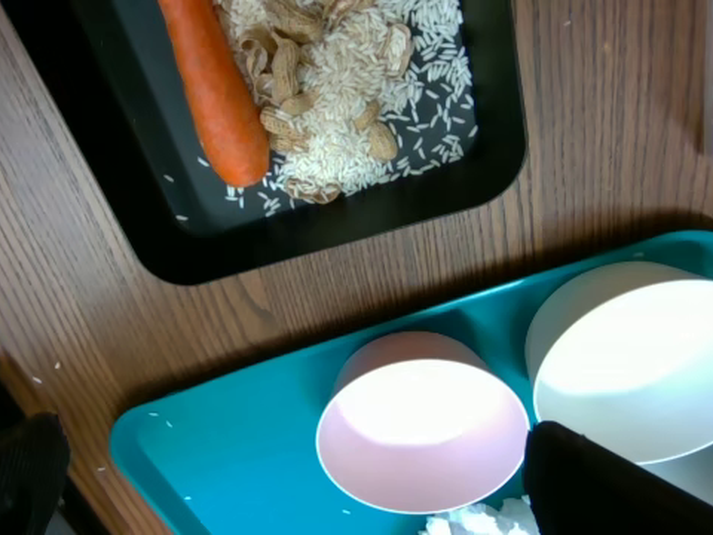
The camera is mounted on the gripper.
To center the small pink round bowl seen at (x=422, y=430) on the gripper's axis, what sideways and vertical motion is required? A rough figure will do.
right 8 cm, down 17 cm

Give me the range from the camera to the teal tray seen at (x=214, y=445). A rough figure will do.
35 cm

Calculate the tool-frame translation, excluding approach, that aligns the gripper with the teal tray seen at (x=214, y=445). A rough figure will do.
left 6 cm, down 20 cm

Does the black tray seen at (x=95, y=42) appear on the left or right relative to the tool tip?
left

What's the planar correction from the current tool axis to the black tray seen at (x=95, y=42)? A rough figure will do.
left 10 cm, up 7 cm

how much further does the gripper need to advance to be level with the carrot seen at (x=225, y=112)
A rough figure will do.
15 cm

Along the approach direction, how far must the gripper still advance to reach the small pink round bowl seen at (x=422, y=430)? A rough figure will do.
17 cm

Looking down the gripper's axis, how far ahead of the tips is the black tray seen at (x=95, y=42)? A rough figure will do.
18 cm

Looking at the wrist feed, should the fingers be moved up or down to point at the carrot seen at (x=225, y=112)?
up

